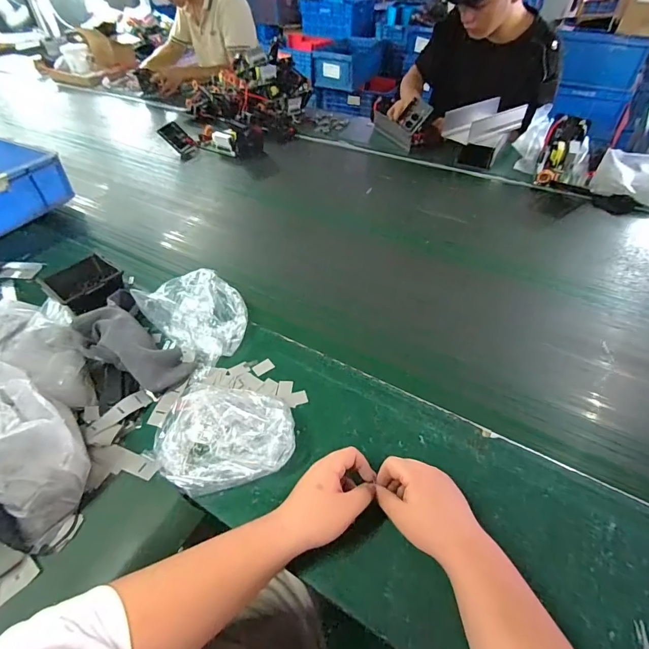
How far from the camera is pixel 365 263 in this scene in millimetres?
1396

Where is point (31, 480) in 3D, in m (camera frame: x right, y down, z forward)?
(-0.335, 0.179, 0.452)

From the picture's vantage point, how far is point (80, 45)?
6.853 ft

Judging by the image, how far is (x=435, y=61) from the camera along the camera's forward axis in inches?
55.22

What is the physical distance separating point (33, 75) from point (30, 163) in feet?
5.581

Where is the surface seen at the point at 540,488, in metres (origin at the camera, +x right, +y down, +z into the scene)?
(0.275, 0.208, 0.503)

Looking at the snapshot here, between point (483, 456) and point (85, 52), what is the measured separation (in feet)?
8.401

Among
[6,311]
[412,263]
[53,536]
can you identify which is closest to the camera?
[53,536]

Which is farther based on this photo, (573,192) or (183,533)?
(573,192)

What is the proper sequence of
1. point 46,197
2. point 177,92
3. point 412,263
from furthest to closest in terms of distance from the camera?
point 177,92 → point 412,263 → point 46,197

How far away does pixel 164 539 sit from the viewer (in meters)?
0.482

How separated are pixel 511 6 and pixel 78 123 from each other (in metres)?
2.099

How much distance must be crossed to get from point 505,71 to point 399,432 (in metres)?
1.291

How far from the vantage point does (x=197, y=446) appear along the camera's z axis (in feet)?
1.797

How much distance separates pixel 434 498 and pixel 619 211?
39.57 inches

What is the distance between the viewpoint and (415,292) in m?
1.373

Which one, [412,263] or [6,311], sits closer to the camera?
[6,311]

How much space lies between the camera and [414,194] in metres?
1.292

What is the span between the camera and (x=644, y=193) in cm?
98.1

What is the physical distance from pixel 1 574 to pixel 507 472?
0.612 m

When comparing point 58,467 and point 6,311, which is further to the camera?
point 6,311

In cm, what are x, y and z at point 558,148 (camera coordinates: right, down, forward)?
(66.0, -49.7, 111.3)

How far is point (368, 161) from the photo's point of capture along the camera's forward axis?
1.291m
